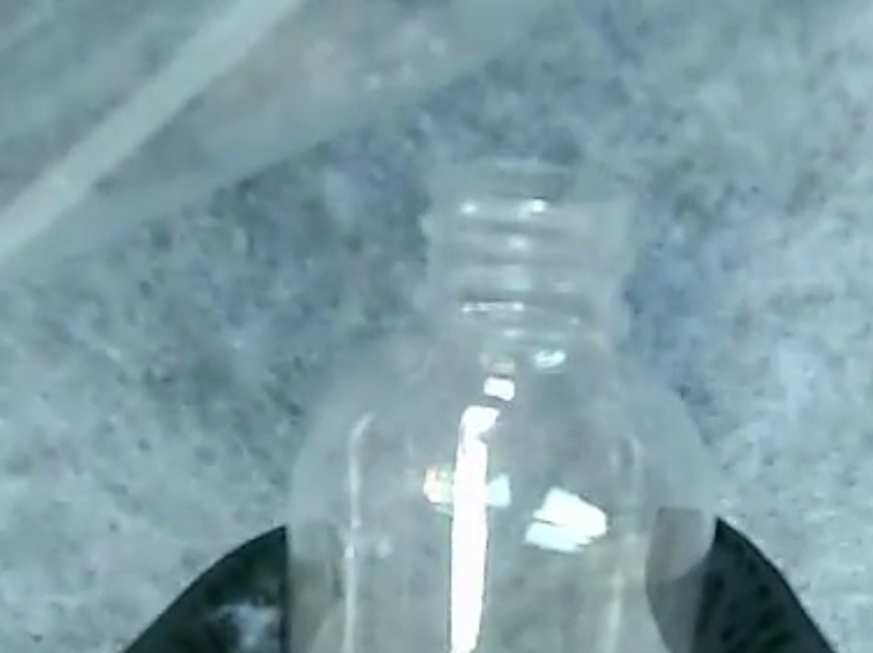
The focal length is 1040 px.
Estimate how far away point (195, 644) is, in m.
0.098
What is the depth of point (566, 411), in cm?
10.9
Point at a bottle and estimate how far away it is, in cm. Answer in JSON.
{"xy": [503, 517], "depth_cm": 11.2}
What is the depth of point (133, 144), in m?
0.109
